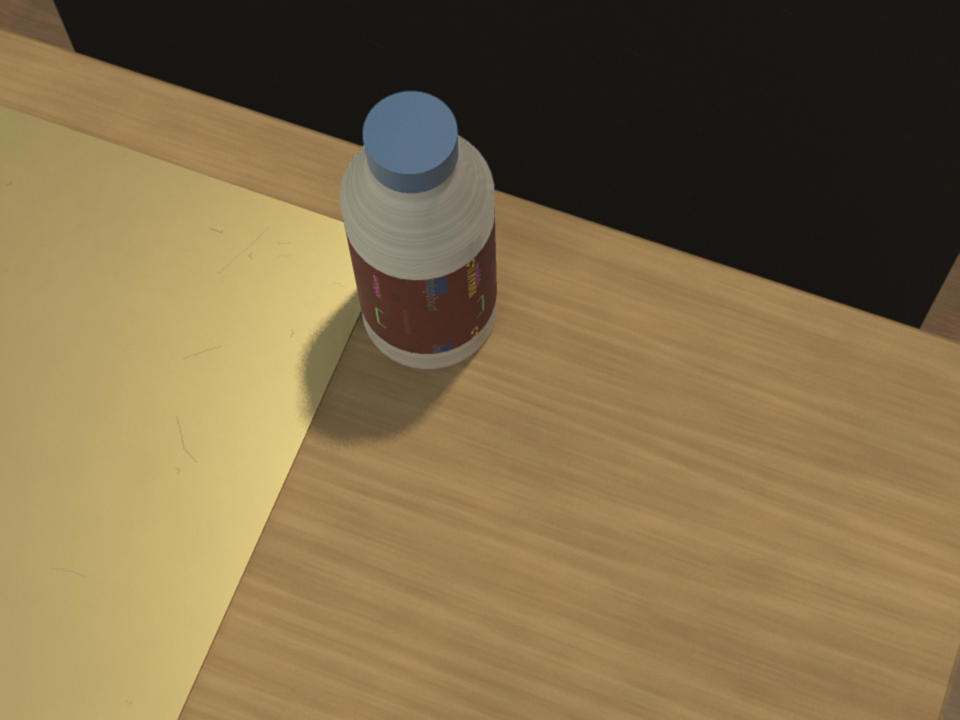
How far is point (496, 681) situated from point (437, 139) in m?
0.20

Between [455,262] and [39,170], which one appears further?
[39,170]

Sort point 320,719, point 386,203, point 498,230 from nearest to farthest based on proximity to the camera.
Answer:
1. point 386,203
2. point 320,719
3. point 498,230

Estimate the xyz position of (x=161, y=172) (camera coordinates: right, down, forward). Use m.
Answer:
(-0.128, -0.075, 0.711)

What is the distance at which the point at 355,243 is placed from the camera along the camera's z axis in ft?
1.97

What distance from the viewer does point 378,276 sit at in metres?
0.61

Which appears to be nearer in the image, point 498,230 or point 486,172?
point 486,172

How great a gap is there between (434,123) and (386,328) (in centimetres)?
11.0

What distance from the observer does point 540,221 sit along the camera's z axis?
0.70 meters

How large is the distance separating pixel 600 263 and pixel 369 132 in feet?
0.52

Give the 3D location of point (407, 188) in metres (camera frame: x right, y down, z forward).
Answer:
(-0.023, -0.055, 0.565)

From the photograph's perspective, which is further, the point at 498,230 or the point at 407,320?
the point at 498,230

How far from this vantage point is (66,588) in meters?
0.65

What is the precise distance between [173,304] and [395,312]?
106 millimetres

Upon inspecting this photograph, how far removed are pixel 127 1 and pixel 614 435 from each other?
0.93 metres

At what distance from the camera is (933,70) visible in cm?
114.2

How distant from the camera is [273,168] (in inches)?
28.06

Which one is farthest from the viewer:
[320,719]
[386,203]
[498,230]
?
[498,230]

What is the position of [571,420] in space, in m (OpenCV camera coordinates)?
(0.035, 0.023, 0.669)

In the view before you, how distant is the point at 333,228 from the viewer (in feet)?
2.29

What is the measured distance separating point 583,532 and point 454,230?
0.439 feet

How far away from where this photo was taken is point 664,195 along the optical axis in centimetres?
142.3

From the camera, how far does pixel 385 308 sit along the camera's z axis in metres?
0.63
